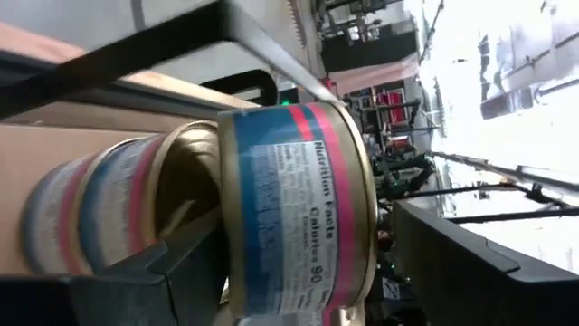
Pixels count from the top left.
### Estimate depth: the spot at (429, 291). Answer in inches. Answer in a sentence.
The distance from the camera to the spot at (429, 291) is 3.3 in.

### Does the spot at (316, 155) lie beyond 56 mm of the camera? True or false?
true

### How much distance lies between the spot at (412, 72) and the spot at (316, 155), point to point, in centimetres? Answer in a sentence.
The real-world distance between the spot at (412, 72) and the spot at (316, 155) is approximately 538.2 cm.

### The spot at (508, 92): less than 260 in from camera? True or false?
true

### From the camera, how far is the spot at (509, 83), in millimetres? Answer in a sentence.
Along the camera's viewing axis, the spot at (509, 83) is 3684 mm out.

